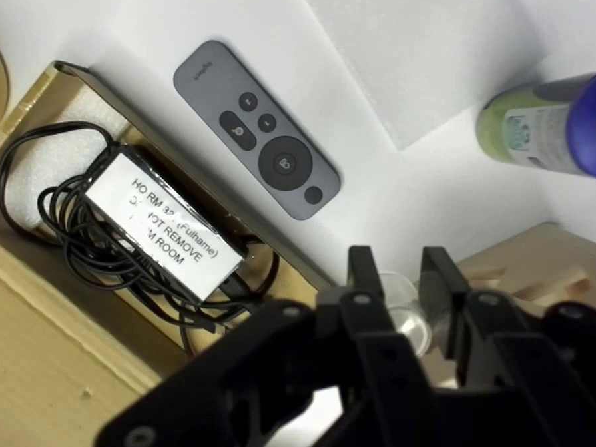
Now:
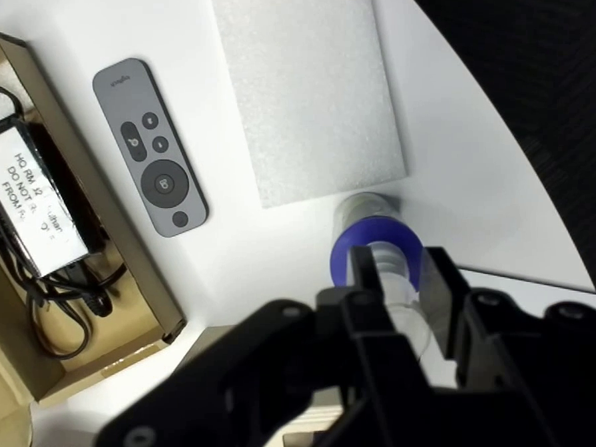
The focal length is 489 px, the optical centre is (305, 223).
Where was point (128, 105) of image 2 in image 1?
[219, 93]
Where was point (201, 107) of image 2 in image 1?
[296, 67]
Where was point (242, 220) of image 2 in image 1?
[378, 174]
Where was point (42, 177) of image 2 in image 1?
[169, 195]
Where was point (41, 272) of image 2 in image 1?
[200, 298]
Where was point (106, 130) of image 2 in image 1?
[205, 129]
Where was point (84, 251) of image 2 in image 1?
[238, 260]
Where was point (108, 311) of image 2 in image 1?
hidden
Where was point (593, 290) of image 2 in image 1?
out of view
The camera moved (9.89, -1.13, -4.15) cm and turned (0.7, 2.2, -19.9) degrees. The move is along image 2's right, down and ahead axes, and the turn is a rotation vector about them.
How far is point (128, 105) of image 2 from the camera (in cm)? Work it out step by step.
Match in image 1: (219, 93)
Lens distortion: small
Without the rotation = (219, 93) rotated by (-0.7, -2.2, 19.9) degrees = (249, 74)
Parallax in x = 249 - 128 = 121 px
Pixels from centre = 249 - 305 = -56 px
Depth = (focal length * move right - pixels from centre * move ahead) / parallax = (489 * 9.89 - (-56) * (-4.15)) / 121 = (4836.21 - 232.4) / 121 = 4603.81 / 121 = 38.0 cm
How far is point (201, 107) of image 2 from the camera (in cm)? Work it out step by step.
Match in image 1: (296, 67)
Lens distortion: small
Without the rotation = (296, 67) rotated by (-0.7, -2.2, 19.9) degrees = (330, 77)
Parallax in x = 330 - 201 = 129 px
Pixels from centre = 330 - 305 = 25 px
Depth = (focal length * move right - pixels from centre * move ahead) / parallax = (489 * 9.89 - 25 * (-4.15)) / 129 = (4836.21 - (-103.75)) / 129 = 4939.96 / 129 = 38.3 cm
